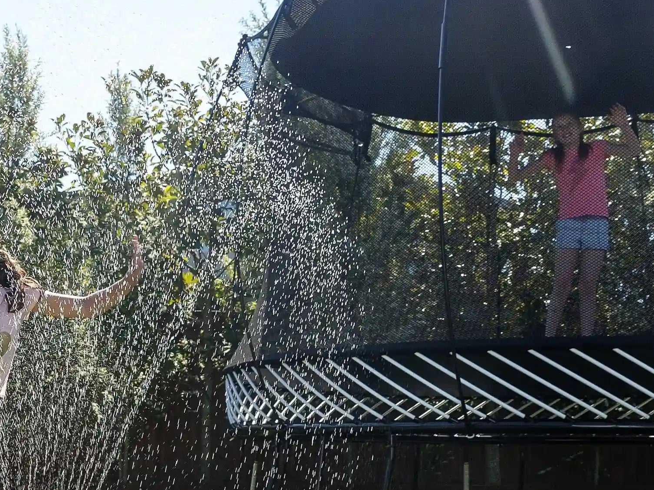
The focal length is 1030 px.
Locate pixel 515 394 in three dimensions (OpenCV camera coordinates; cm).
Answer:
(79, 63, 441)

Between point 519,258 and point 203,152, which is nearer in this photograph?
point 519,258

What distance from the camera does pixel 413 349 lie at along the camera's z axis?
4.50 meters

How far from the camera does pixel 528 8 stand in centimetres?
698

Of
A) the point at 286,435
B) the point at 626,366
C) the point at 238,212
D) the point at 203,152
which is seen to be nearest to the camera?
the point at 626,366

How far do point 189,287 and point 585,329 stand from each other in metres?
4.53

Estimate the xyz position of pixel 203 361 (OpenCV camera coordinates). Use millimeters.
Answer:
(-1272, 1205, 10446)

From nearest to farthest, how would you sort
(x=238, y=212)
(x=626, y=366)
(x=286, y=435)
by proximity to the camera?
(x=626, y=366)
(x=286, y=435)
(x=238, y=212)

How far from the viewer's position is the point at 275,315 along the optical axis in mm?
5986

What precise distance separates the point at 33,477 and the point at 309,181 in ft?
18.3

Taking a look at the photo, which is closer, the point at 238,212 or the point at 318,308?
the point at 318,308

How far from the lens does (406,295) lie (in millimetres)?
5722

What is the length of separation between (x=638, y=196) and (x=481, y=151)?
0.98 meters

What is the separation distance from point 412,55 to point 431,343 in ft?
10.2

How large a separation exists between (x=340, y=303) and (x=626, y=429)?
6.13 ft

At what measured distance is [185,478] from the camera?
1071 centimetres

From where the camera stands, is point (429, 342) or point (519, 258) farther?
point (519, 258)

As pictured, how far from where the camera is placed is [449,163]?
21.4 feet

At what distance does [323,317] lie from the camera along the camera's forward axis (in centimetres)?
568

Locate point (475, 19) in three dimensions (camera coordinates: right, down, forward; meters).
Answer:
(0.98, -1.51, 7.02)

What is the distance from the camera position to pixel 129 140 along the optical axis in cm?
1010

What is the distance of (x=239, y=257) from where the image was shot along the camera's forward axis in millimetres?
7967

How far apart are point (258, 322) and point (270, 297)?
17 cm
